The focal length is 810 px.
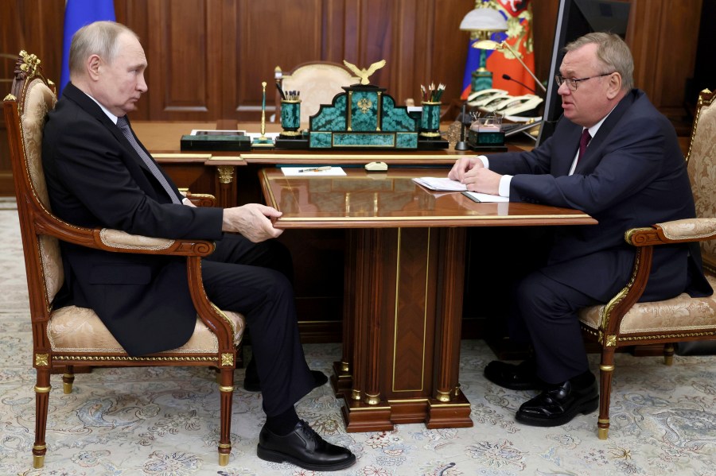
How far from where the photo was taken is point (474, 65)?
5.96 metres

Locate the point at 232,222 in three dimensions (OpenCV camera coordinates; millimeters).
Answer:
(-367, -47, 2385)

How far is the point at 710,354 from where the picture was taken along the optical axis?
3529mm

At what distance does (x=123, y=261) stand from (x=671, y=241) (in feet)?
5.71

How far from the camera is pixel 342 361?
10.1 ft

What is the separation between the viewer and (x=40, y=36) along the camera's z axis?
5.80 metres

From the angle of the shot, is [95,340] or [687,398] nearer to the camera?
[95,340]

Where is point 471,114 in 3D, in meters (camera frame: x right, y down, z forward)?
(0.56, -0.60, 3.98)

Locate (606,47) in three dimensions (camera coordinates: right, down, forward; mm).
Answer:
(850, -653, 2783)

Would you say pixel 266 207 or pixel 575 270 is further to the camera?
pixel 575 270

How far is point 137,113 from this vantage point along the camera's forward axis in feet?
19.8

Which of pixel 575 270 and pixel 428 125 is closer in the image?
pixel 575 270

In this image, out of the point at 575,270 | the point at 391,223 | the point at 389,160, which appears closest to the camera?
the point at 391,223

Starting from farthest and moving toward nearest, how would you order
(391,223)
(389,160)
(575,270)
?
(389,160) → (575,270) → (391,223)

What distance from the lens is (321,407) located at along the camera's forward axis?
2.91 meters

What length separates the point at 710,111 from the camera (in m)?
3.06

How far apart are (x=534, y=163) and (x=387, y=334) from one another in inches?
37.6

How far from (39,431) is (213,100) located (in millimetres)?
3980

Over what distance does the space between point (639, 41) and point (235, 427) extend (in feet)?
14.2

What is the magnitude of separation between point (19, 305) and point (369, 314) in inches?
81.3

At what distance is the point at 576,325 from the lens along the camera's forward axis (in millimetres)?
2779

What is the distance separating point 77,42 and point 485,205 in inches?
52.5

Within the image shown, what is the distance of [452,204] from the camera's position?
8.46 feet
